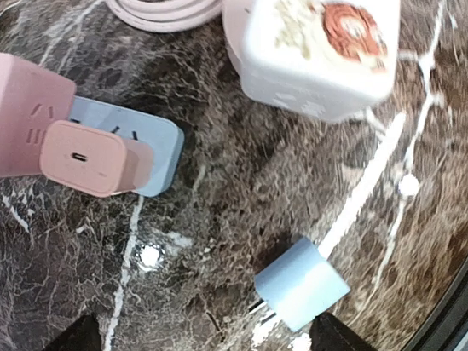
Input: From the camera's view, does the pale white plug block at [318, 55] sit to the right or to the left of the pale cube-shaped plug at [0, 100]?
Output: right
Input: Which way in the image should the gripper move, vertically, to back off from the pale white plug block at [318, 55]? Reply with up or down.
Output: down
